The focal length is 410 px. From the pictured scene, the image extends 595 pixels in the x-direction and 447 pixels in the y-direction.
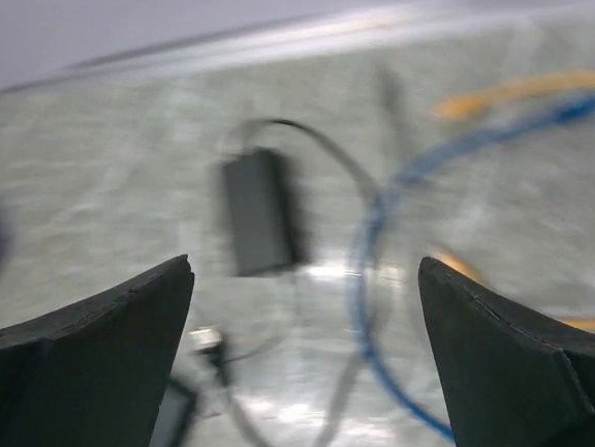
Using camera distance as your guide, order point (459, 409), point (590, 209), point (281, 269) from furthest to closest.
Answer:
point (281, 269) → point (590, 209) → point (459, 409)

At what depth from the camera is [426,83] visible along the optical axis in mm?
337

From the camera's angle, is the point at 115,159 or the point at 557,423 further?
the point at 115,159

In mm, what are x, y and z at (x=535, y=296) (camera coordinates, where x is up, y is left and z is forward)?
(-53, -171, 283)

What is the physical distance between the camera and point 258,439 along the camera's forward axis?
36.3cm

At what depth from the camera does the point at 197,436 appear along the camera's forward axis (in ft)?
1.28

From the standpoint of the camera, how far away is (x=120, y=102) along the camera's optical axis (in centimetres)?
49.9

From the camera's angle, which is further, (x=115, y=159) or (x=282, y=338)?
(x=115, y=159)

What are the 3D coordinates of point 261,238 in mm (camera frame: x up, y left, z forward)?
(-13, 30, 350)

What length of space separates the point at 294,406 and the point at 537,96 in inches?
12.58

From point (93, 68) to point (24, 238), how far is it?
0.784 ft

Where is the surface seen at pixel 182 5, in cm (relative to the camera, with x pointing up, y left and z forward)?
(20.7, 11.0, 38.7)

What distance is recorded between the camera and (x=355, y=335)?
0.34 metres

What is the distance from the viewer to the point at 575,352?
6.4cm

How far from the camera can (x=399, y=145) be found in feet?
1.12

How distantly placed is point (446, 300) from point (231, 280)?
303mm

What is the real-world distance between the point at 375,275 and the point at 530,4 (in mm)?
246

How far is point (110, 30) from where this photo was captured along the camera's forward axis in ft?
1.45

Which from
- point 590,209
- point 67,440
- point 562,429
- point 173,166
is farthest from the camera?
point 173,166

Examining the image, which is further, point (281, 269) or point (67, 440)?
point (281, 269)

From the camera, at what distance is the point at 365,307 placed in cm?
33.6

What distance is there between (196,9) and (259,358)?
33.6 centimetres

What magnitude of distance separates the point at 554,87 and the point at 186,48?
14.66 inches
